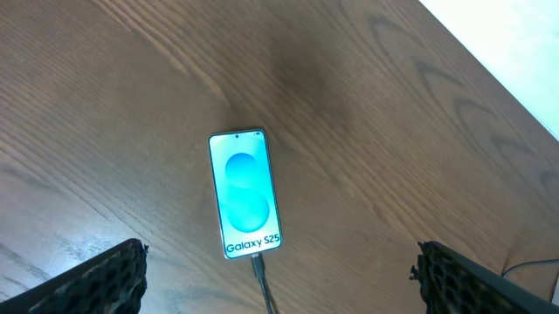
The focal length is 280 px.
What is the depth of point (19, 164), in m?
0.275
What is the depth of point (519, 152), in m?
0.515
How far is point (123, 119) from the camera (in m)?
0.309
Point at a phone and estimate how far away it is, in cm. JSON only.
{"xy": [241, 168], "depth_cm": 33.7}
